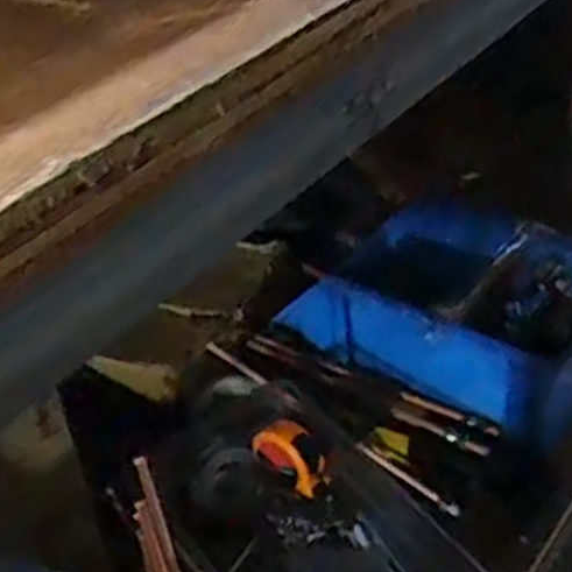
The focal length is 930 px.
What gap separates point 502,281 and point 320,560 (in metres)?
0.34

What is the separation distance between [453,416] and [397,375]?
0.07 m

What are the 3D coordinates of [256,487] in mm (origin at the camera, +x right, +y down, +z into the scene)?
(-26, 184, 847)

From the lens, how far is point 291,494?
0.83 metres

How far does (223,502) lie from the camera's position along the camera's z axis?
0.84 m

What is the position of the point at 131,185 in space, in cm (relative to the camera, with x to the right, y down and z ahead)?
(-3.0, -2.0, 18.8)

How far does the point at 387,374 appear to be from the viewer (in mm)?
948

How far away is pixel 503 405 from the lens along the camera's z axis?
0.88 m

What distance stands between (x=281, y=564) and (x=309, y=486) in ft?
0.24

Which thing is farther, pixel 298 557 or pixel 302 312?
pixel 302 312

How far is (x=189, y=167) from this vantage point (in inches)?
7.99

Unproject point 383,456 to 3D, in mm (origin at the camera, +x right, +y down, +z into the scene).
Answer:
(97, 169, 914)

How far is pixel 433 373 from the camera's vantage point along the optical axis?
904 millimetres

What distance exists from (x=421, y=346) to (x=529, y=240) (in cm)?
19.7

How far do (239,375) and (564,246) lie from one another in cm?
36.7

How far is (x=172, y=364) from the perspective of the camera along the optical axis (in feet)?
3.21

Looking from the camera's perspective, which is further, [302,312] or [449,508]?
[302,312]

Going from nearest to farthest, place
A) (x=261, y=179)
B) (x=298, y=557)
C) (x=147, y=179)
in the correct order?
(x=147, y=179)
(x=261, y=179)
(x=298, y=557)

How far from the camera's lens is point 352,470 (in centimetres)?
82.8

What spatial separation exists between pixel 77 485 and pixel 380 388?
0.31 meters

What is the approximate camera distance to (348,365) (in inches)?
38.52

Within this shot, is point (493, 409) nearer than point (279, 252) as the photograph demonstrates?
Yes

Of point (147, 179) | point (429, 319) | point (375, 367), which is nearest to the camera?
point (147, 179)
